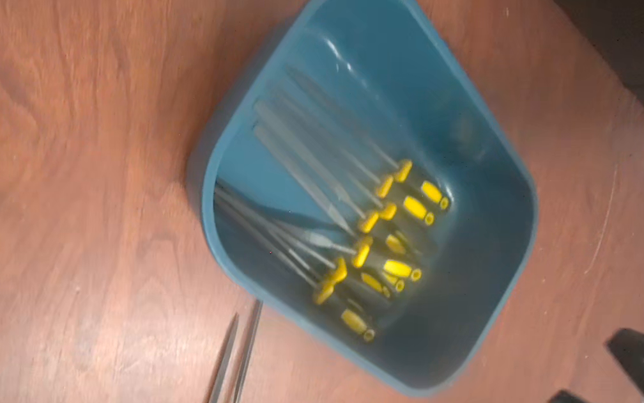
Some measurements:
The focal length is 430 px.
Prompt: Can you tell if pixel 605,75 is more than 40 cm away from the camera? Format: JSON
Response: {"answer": true}

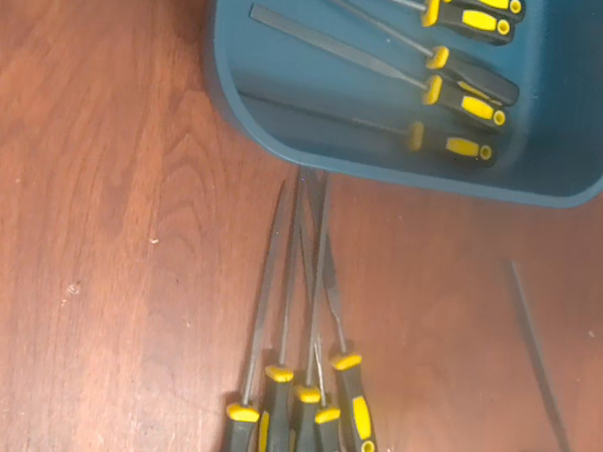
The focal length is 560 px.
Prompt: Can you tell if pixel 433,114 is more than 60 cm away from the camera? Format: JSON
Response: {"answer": false}

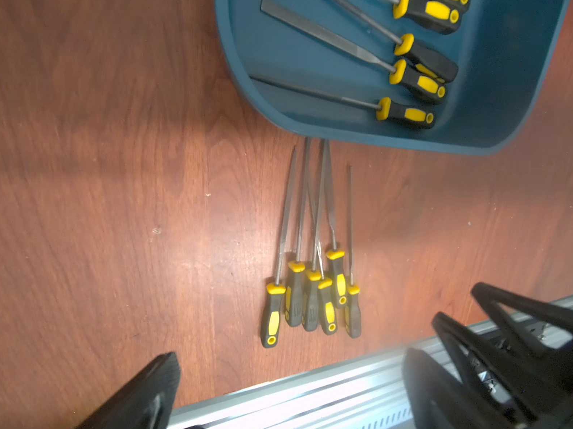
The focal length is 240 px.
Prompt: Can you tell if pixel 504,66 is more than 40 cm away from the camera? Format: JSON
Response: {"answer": false}

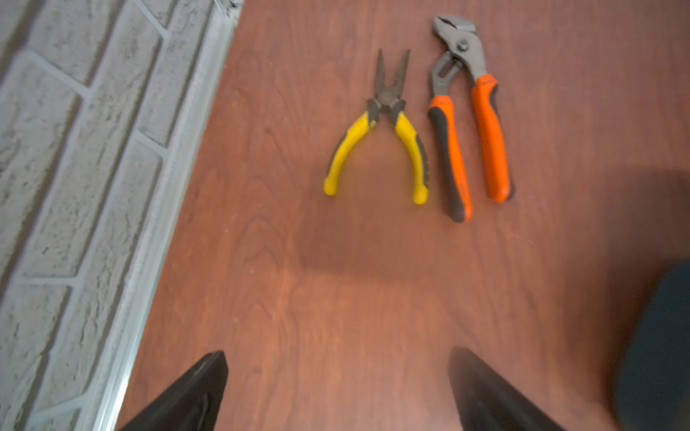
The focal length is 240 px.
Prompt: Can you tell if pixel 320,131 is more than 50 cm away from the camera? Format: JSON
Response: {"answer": false}

